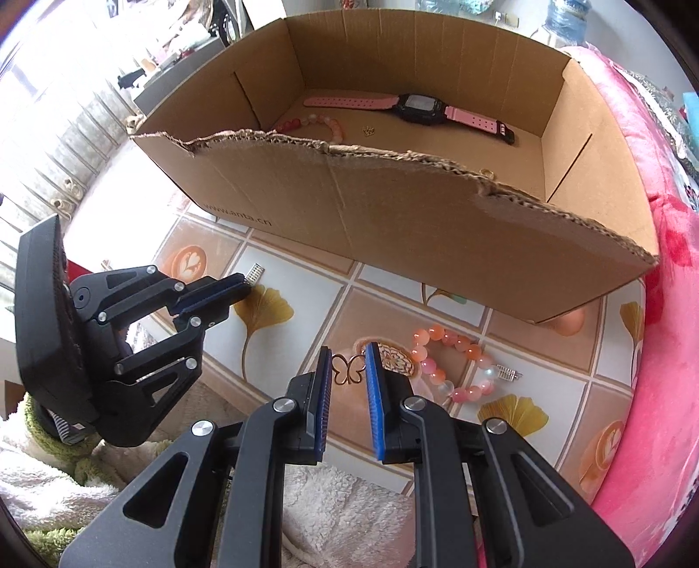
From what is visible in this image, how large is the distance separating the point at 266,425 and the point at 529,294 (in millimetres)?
136

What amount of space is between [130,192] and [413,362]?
40.9 cm

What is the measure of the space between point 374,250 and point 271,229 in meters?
0.086

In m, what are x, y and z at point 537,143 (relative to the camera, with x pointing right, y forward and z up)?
(0.203, 0.200, 0.155)

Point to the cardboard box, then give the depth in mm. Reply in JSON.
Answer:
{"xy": [393, 227], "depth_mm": 123}

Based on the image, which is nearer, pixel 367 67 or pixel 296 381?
pixel 296 381

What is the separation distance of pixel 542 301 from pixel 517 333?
0.042 meters

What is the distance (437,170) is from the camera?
74 mm

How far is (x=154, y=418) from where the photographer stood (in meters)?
0.108

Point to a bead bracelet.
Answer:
[315, 119]

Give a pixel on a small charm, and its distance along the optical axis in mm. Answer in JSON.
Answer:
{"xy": [369, 130], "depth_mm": 228}

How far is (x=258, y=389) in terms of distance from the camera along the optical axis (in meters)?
0.170

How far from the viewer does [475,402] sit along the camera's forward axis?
14.6cm

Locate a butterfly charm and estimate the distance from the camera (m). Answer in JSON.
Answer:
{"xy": [348, 369], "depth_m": 0.166}

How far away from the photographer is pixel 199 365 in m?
0.140

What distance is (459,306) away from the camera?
0.550ft

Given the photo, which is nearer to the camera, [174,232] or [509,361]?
[509,361]

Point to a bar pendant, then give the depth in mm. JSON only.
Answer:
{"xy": [254, 274], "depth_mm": 199}

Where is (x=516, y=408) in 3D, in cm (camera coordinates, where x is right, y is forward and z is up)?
(11.2, 13.8, -7.9)

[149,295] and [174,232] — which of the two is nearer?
[149,295]

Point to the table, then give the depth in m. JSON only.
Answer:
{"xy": [306, 280], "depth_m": 0.191}

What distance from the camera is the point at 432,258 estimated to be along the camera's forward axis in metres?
0.135

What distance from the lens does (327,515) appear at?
0.140 m
